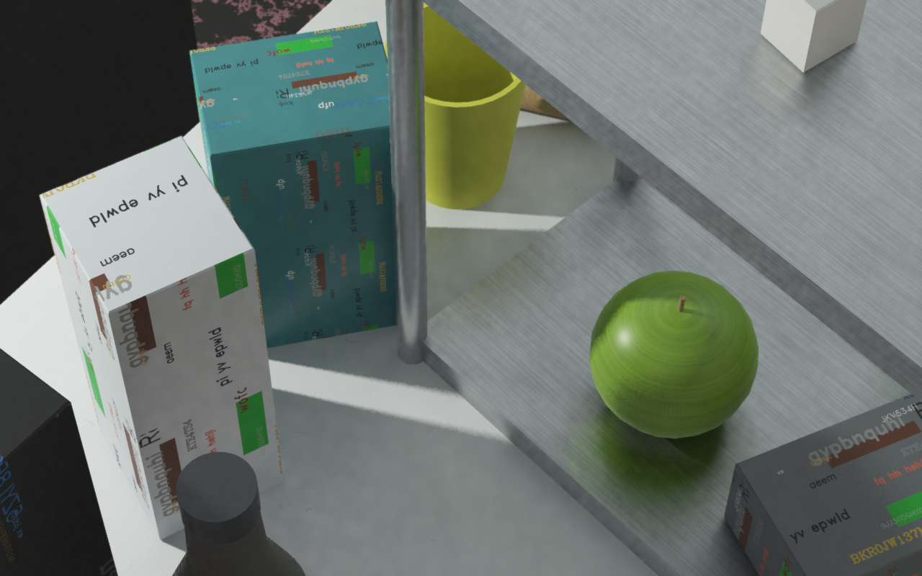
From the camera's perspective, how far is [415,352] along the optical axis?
1074 millimetres

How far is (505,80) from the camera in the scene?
1119 mm

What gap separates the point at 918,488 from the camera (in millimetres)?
963

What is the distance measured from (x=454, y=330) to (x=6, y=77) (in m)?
0.59

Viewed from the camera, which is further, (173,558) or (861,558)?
(173,558)

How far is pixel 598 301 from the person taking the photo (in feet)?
3.56

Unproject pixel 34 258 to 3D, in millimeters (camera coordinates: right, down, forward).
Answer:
(-343, -24, 1685)

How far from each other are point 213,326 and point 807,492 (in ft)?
0.93

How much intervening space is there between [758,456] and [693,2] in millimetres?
239

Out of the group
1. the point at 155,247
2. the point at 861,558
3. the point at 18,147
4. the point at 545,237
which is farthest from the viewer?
the point at 18,147

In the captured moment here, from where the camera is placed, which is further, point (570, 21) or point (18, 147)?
point (18, 147)

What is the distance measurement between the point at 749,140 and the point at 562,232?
1.051ft

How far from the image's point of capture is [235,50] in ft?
3.25

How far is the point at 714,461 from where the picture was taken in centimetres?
103.0

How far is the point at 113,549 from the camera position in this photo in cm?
101.9

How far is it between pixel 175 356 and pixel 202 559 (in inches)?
5.61

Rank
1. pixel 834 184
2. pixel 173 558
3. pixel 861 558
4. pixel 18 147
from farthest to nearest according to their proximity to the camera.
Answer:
pixel 18 147 → pixel 173 558 → pixel 861 558 → pixel 834 184

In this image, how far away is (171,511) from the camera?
1.01 meters

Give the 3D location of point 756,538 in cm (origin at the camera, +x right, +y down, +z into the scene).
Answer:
(13.8, 11.7, 97.8)

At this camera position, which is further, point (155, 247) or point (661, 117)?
point (155, 247)

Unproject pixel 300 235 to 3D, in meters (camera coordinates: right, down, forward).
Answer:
(-0.078, -0.026, 1.016)

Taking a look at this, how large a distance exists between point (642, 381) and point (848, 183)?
0.743ft

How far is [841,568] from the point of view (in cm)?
93.9
